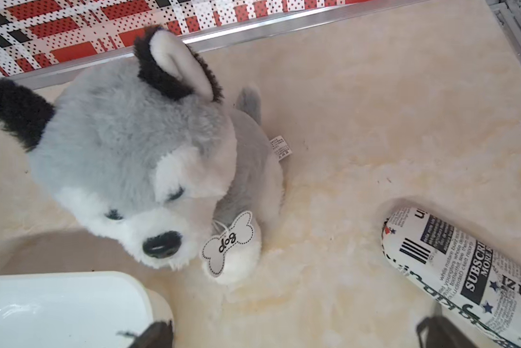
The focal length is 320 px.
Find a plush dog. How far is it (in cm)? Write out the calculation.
Location: (157, 163)
Edge pixels: (83, 225), (198, 56)
Apparent size = √((198 - 83)² + (225 - 56)²) = 204 px
Actual size ≈ 11.2 cm
Distance from the camera = focal length · actual size / apparent size = 320 · 11.2 / 204 = 17.6 cm
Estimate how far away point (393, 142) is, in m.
0.37
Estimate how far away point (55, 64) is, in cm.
51.8
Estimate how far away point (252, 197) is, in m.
0.28
